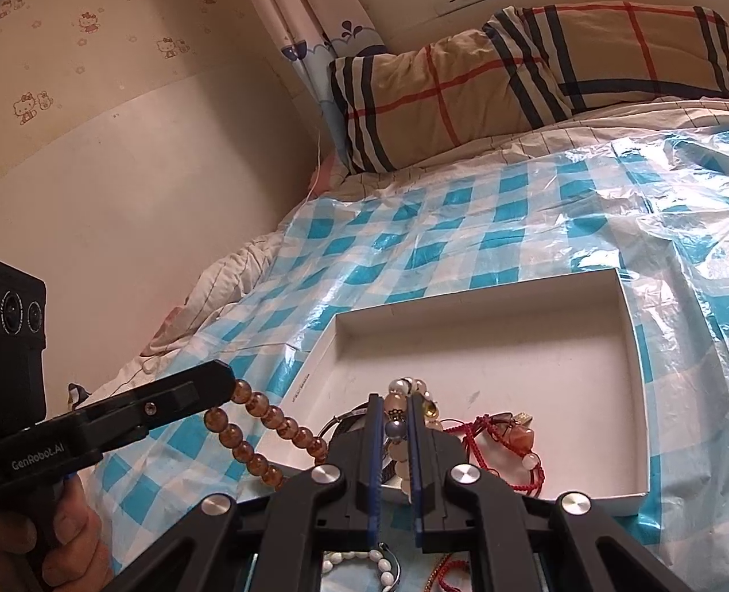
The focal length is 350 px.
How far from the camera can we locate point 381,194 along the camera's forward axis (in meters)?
0.850

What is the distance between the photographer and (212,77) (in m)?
0.968

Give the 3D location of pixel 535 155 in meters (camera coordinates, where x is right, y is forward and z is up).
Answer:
(0.342, 0.621, 0.296)

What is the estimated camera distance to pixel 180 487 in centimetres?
30.5

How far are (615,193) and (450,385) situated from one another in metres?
0.354

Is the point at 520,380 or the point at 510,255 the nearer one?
the point at 520,380

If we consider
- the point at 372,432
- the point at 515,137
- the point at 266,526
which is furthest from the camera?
the point at 515,137

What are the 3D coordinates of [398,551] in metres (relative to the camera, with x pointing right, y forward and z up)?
(0.018, 0.178, -0.159)

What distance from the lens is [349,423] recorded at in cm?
28.5

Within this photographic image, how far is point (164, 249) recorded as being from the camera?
840 millimetres

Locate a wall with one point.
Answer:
(77,166)

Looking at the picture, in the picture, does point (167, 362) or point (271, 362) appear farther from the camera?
point (167, 362)

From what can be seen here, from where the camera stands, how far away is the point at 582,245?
0.327m

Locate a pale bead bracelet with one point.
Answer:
(401, 412)

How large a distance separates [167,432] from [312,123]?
1.217 m

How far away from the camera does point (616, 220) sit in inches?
12.56

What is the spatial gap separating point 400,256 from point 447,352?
0.836ft

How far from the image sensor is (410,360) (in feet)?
1.061

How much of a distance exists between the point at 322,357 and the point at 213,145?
0.922 meters

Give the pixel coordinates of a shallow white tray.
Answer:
[631,349]
